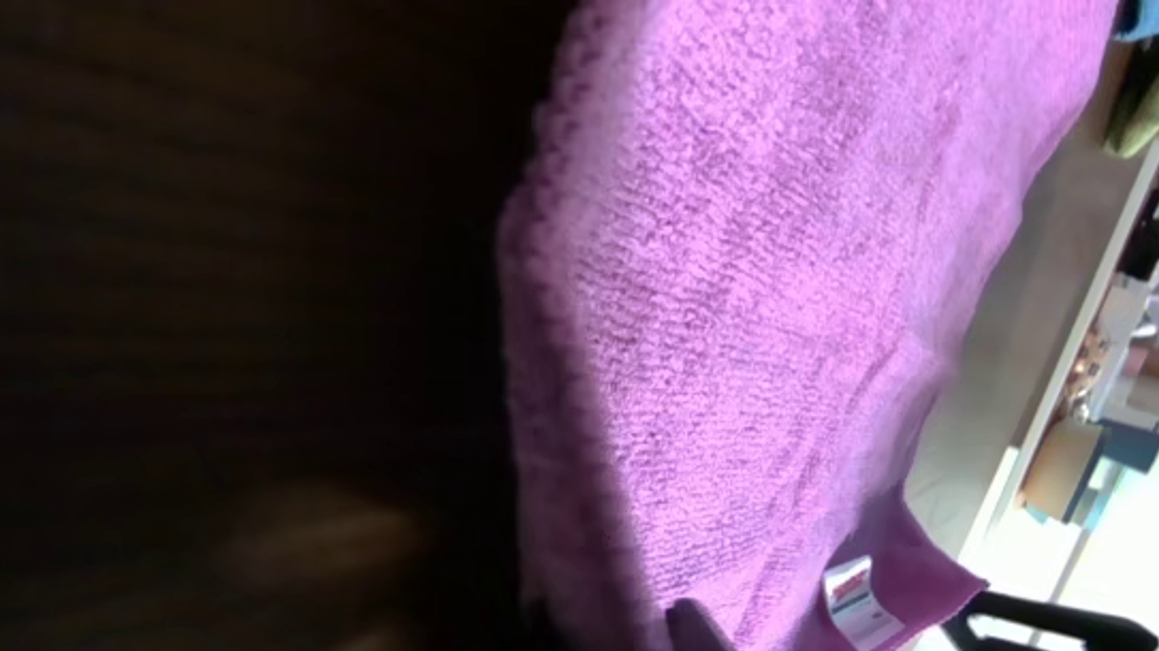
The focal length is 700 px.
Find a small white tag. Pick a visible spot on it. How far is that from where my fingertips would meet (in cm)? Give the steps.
Where the fingertips would meet: at (598, 630), depth ≈ 9.5 cm
Small white tag: at (863, 620), depth ≈ 26.4 cm
Ahead = object depth - fingertip depth = 26.4 - 9.5 = 16.9 cm
Right of the fingertips ≈ 10.0 cm
Down from the fingertips ≈ 5.6 cm
Total distance = √(ahead² + right² + down²) = √(16.9² + 10.0² + 5.6²) = 20.4 cm
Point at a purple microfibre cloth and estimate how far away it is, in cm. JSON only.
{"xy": [763, 212], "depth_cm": 12.8}
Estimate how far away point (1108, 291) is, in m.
1.069
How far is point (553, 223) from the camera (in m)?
0.083
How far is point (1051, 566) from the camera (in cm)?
305.9
